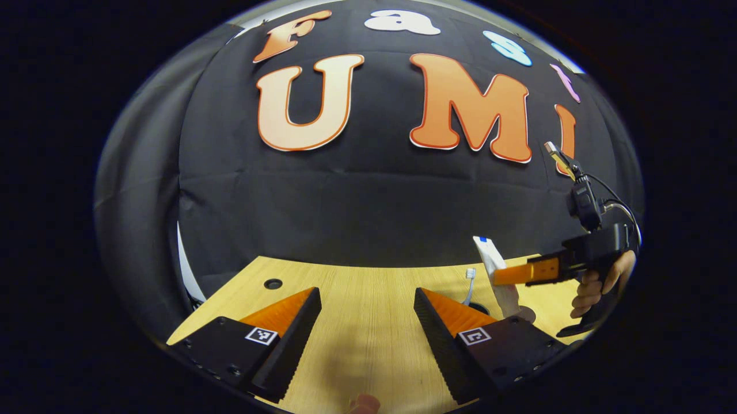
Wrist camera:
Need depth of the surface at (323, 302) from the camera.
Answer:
38.9cm
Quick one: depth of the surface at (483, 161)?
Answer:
40.0cm
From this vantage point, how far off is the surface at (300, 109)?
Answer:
37.5cm
